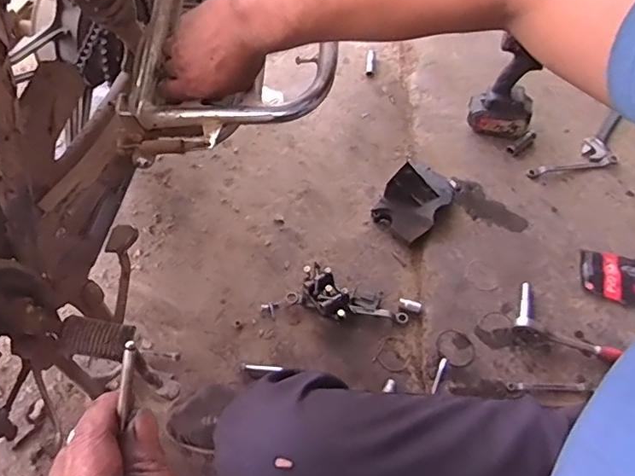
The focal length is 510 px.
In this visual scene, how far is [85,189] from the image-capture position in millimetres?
571

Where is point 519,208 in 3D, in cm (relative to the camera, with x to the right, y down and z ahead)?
(41.3, -6.2, 107.8)

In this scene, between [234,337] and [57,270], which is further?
[234,337]

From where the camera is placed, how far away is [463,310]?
0.963 metres

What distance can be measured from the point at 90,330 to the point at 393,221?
639 mm

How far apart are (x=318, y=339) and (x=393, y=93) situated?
669 mm

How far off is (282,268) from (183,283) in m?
0.192

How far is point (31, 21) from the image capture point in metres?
0.726

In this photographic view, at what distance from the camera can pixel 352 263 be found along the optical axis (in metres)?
1.012

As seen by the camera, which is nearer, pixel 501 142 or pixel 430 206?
pixel 430 206

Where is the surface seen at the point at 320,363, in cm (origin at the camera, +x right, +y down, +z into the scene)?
(0.4, 22.3, 90.9)

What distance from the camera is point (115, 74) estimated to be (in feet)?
2.368

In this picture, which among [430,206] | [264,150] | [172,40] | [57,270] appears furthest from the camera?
[264,150]

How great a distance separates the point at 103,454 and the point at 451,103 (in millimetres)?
1149

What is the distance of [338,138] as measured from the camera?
1.178m

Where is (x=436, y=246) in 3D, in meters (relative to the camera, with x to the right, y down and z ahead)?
(0.231, 0.017, 1.012)

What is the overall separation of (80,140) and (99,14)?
15.7 centimetres

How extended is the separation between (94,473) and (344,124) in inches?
41.52

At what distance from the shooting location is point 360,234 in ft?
3.442

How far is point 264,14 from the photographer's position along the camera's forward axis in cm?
44.0

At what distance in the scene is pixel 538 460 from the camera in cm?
42.1

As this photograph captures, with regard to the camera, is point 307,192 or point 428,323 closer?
point 428,323

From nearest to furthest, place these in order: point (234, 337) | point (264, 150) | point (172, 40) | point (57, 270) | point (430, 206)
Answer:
point (172, 40), point (57, 270), point (234, 337), point (430, 206), point (264, 150)
